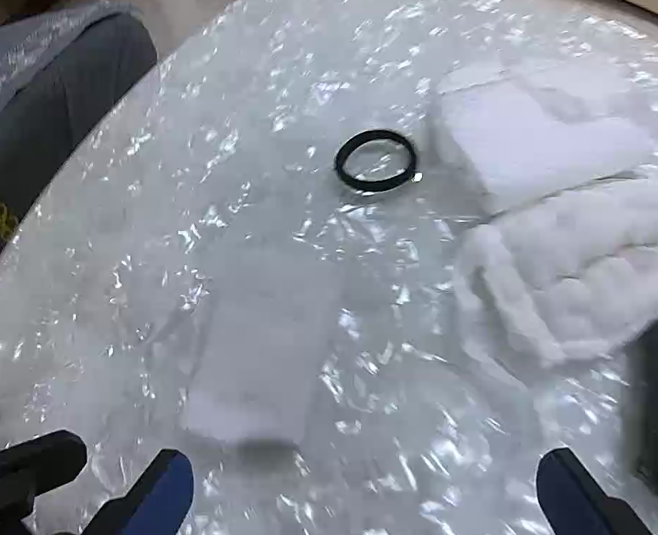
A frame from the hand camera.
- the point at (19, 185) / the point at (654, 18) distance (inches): 68.4
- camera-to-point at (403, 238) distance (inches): 9.1
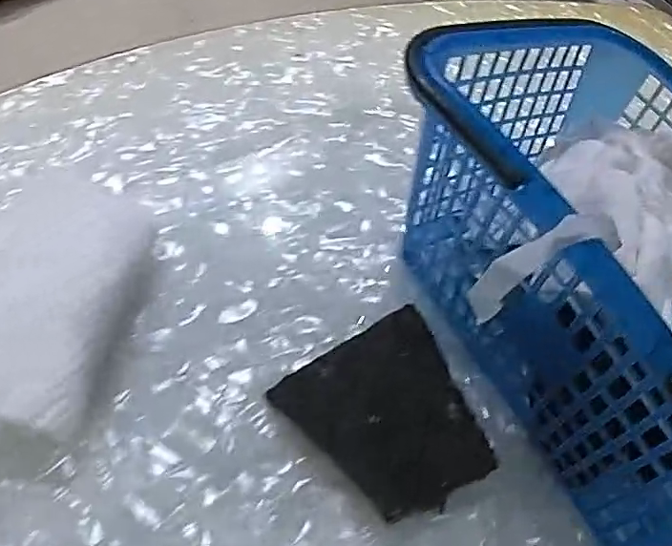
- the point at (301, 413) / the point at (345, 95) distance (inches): 10.2
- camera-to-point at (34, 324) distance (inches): 9.8
